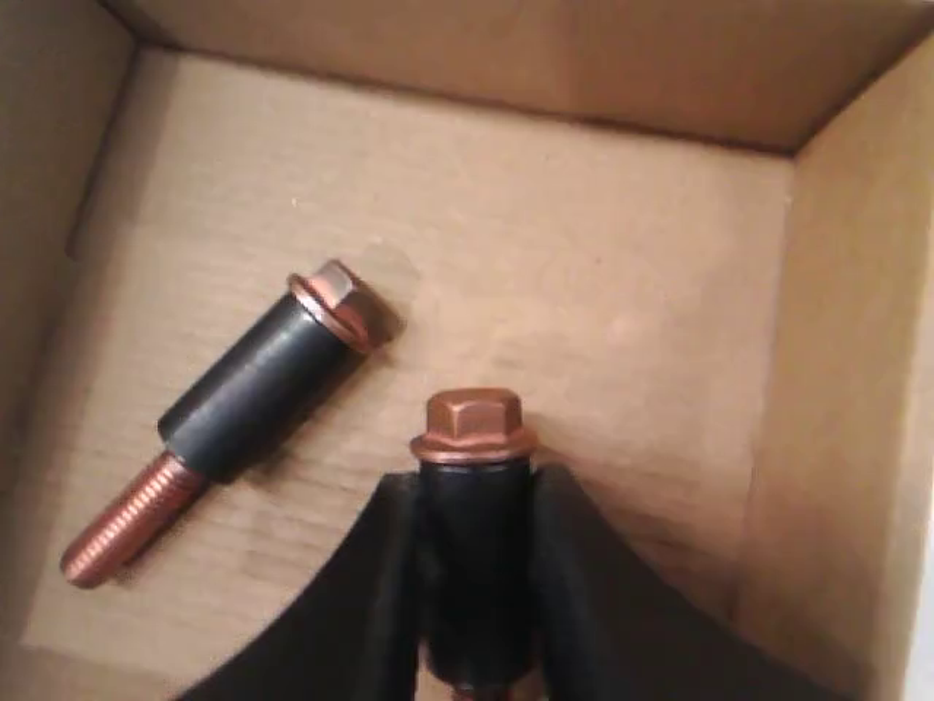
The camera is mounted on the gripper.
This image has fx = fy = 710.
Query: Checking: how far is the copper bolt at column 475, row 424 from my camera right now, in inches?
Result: 4.3 in
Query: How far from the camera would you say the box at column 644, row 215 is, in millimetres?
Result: 143 mm
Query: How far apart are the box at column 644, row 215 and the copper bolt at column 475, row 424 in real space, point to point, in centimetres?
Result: 6.1 cm
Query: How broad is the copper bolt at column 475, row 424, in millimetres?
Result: 16 mm
